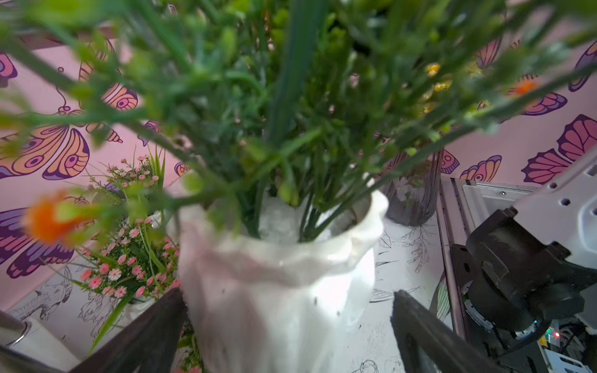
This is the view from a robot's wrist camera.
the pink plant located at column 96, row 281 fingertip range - 9.2 inches
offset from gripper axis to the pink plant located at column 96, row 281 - 7.7 inches to the left, 3.7 inches down
